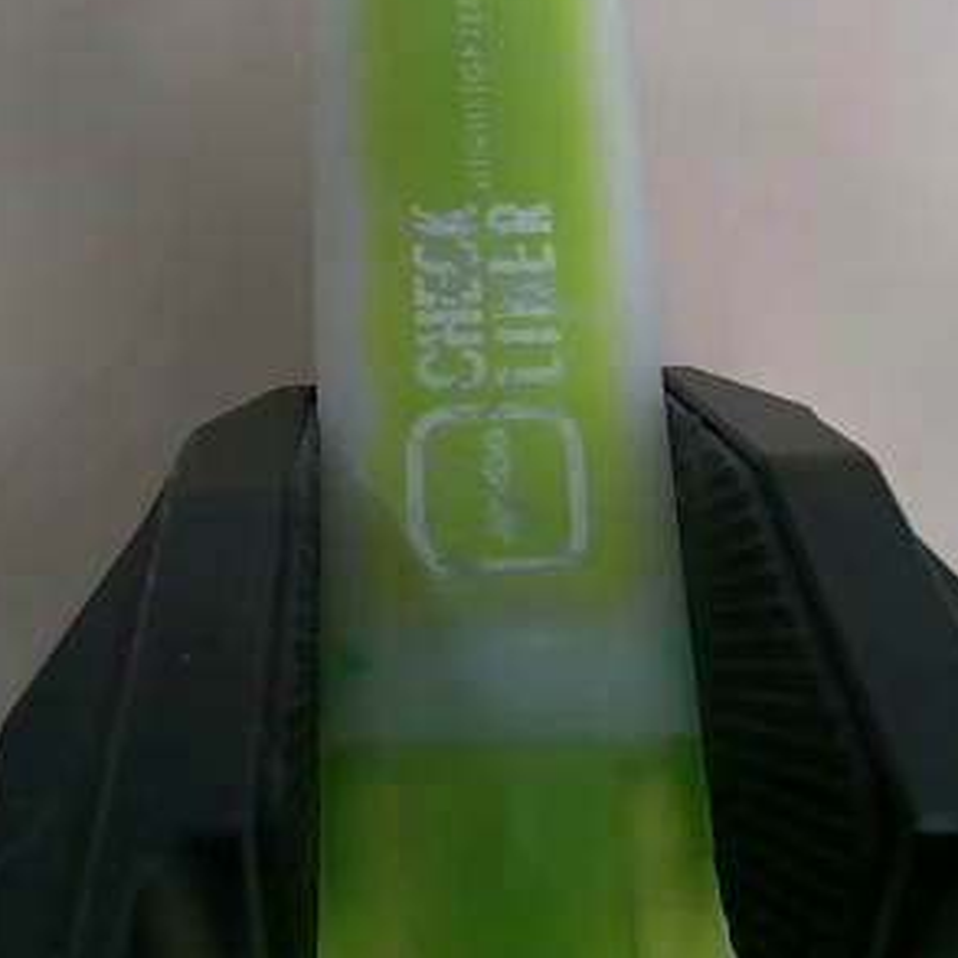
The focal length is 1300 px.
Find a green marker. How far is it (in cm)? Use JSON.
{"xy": [518, 900], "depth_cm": 7.5}
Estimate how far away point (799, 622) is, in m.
0.07
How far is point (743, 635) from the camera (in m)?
0.07
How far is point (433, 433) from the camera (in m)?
0.08
